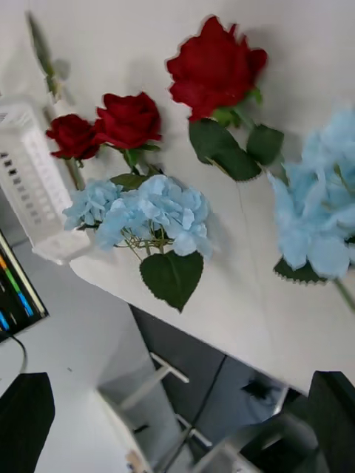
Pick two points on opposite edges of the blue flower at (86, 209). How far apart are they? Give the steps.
Real span ≈ 10.3 cm
Endpoints: (74, 227), (105, 181)
Apparent span = √((105 - 74)² + (227 - 181)²) = 55 px
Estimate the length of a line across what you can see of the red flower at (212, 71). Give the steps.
Real span ≈ 6.3 cm
Endpoints: (184, 43), (241, 100)
Apparent span = √((241 - 184)² + (100 - 43)²) = 81 px
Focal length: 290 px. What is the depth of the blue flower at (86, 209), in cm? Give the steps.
Distance from the camera = focal length · real span / apparent span = 290 · 10.3 / 55 = 54.3 cm
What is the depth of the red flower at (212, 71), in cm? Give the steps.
Distance from the camera = focal length · real span / apparent span = 290 · 6.3 / 81 = 22.6 cm
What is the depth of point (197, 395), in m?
2.858
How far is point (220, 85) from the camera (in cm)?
22.9
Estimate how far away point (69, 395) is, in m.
2.650
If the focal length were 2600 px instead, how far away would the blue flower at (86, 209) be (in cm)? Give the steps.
Distance from the camera = focal length · real span / apparent span = 2600 · 10.3 / 55 = 486.9 cm
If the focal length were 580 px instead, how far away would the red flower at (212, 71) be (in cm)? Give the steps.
Distance from the camera = focal length · real span / apparent span = 580 · 6.3 / 81 = 45.1 cm
